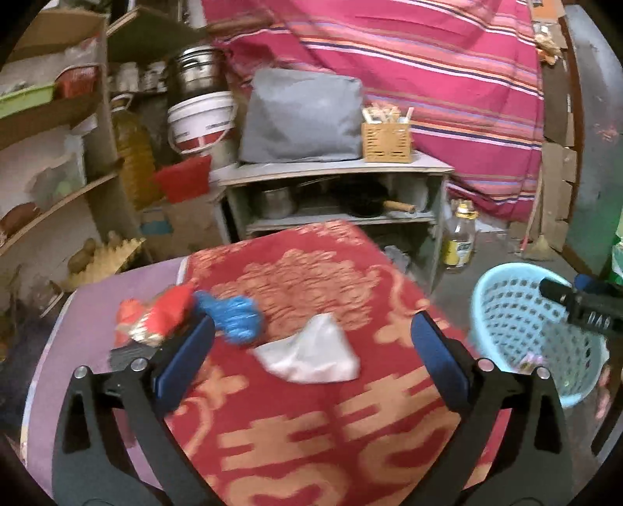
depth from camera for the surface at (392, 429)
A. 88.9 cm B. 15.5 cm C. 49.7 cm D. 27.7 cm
B
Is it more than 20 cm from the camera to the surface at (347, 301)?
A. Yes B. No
A
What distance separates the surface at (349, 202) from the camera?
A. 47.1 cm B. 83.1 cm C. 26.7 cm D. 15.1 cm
B
